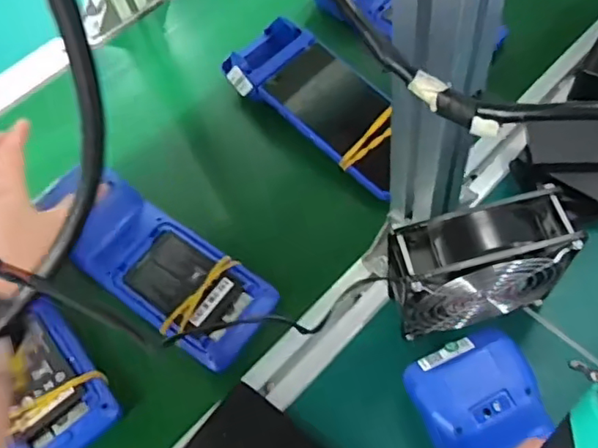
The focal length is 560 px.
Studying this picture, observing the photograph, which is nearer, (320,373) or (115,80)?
(320,373)

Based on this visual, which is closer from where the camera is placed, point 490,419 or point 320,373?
point 490,419

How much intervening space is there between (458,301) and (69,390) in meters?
0.299

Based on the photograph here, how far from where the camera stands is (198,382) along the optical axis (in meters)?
0.470

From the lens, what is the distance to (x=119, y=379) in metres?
0.464

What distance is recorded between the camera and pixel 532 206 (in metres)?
0.369

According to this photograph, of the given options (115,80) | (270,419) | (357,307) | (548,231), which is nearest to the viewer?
(548,231)

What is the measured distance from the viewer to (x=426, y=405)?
37.3 cm

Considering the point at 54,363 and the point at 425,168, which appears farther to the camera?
the point at 54,363

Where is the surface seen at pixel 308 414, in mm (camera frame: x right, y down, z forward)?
(9, 146, 435)

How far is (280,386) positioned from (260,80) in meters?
0.276

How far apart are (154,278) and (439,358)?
0.240 meters

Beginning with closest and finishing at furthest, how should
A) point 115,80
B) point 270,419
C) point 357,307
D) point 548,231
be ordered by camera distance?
point 548,231, point 270,419, point 357,307, point 115,80

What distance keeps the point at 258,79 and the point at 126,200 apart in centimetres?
16.3

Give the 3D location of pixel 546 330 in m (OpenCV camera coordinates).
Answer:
(0.195, 0.083, 0.430)

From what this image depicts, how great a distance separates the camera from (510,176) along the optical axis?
19.38 inches

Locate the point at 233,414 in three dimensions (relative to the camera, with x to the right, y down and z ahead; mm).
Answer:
(-47, 140, 421)

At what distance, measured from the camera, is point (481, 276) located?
1.221 feet

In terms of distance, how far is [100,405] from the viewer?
435 mm

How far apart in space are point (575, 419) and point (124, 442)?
0.357 meters

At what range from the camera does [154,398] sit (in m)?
0.466

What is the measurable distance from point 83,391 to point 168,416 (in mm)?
69

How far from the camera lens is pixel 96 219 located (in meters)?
0.503
